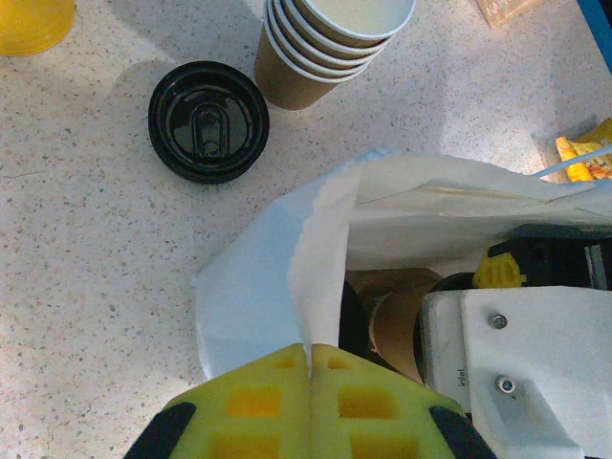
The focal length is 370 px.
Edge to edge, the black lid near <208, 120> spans 3.6 inches.
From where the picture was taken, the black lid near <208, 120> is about 11.7 inches away.
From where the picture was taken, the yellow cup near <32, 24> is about 10.3 inches away.
